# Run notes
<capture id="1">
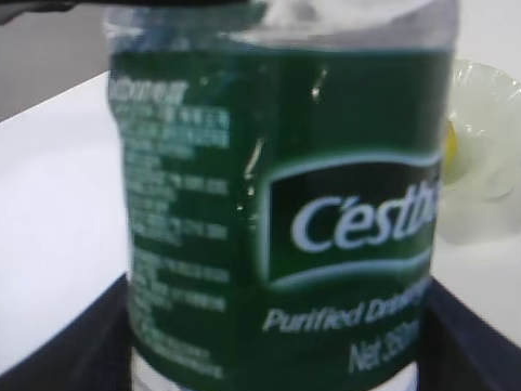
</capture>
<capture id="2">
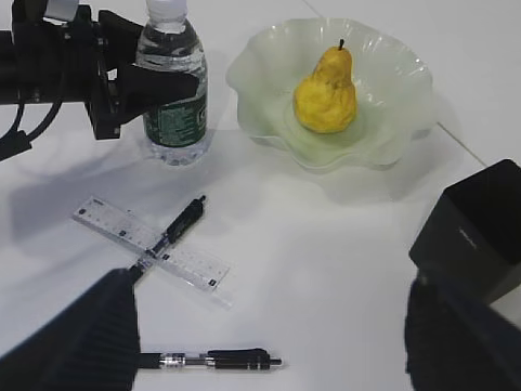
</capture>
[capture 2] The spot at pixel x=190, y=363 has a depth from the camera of forty-two centimetres.
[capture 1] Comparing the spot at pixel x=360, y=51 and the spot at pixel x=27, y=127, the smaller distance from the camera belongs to the spot at pixel x=360, y=51.
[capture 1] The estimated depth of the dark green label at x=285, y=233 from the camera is seven centimetres.
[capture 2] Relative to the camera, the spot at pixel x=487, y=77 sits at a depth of sixty-four centimetres.
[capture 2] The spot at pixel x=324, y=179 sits fifty-four centimetres from the camera.
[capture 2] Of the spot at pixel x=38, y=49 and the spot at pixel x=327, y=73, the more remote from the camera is the spot at pixel x=327, y=73.
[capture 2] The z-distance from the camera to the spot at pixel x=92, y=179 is fifty-three centimetres.
